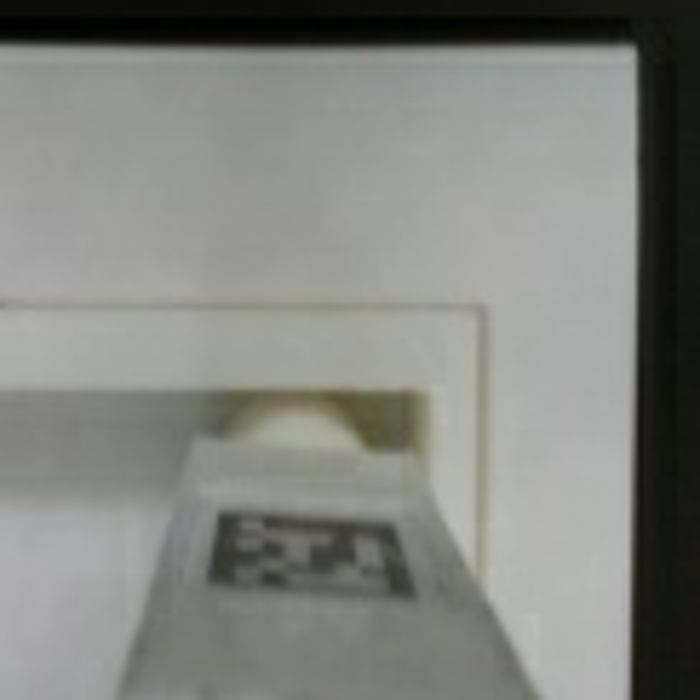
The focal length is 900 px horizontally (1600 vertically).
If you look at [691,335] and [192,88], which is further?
[691,335]

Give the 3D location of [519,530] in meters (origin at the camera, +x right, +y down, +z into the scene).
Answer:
(0.023, 0.014, 0.128)

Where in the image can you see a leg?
[324, 691]

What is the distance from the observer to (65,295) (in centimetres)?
12.2

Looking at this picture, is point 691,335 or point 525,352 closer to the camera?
point 525,352

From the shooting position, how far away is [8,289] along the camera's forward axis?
0.122 m

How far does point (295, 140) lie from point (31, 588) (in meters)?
0.067

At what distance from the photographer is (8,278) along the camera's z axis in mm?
122

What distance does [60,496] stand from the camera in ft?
0.491

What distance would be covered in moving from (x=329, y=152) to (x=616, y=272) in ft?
0.132

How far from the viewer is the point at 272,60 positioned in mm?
122

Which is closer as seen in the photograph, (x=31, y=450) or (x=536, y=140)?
(x=536, y=140)

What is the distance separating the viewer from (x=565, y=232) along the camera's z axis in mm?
126

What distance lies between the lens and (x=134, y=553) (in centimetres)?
15.1

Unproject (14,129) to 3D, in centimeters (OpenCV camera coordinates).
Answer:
(-4.6, -1.7, 12.0)

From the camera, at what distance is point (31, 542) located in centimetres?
15.0

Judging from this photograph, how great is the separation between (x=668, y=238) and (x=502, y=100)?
0.046 metres
